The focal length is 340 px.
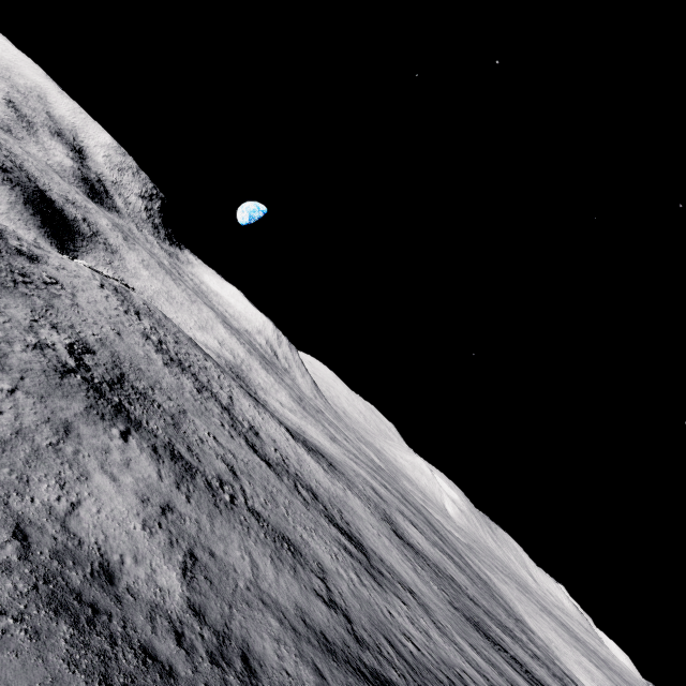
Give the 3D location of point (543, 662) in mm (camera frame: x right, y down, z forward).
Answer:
(27100, 43143, 46250)

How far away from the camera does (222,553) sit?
39.6ft

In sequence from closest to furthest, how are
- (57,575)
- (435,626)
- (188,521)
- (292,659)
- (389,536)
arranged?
1. (57,575)
2. (292,659)
3. (188,521)
4. (435,626)
5. (389,536)

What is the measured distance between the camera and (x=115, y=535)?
9156mm

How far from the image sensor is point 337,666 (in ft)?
35.7

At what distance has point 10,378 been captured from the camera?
38.8 feet

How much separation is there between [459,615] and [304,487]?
18429 mm

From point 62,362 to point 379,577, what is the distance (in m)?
23.1

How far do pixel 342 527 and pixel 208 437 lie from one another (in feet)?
45.5

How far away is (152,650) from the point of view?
22.5 feet

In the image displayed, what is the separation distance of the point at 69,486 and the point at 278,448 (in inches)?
1064

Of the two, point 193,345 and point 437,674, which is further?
point 193,345

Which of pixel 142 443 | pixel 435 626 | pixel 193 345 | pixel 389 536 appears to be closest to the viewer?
pixel 142 443

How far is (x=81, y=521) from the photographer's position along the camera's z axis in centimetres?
882

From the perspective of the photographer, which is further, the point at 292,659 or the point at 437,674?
the point at 437,674

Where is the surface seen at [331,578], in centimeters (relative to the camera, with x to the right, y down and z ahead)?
(-56, 1167, 1702)

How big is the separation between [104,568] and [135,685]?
9.72ft

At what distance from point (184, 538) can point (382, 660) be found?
9.11m

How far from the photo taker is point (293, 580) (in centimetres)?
1399

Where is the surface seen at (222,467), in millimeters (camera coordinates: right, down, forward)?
(-6850, 7094, 19484)

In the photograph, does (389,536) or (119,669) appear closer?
(119,669)

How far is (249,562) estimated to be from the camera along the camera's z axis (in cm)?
1284

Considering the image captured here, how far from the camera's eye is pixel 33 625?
570 centimetres
